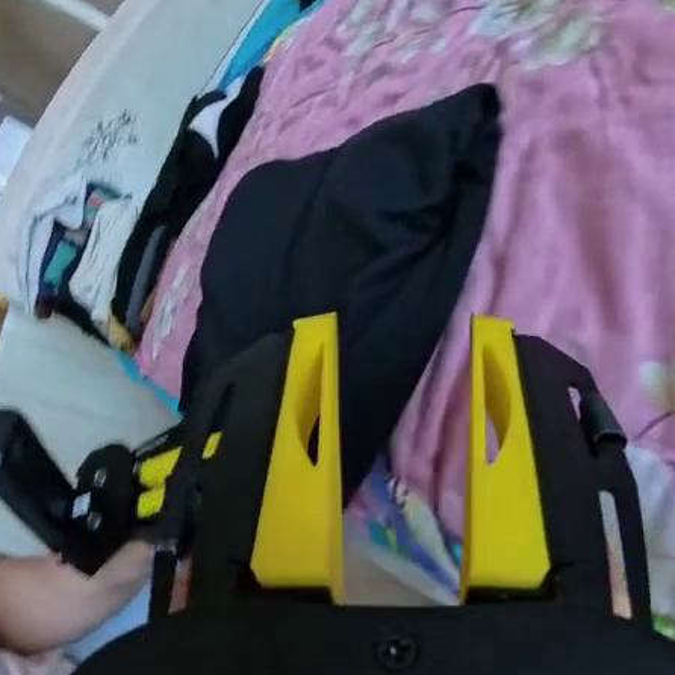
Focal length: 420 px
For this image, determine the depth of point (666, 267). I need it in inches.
Point (666, 267) sits about 5.5in away.
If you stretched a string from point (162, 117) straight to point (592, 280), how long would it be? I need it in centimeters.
Somewhere around 152.1cm.
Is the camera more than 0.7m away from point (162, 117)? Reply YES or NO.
YES
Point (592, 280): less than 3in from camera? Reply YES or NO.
NO
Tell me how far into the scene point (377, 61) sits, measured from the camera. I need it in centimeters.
The camera is 44.6cm from point (377, 61).
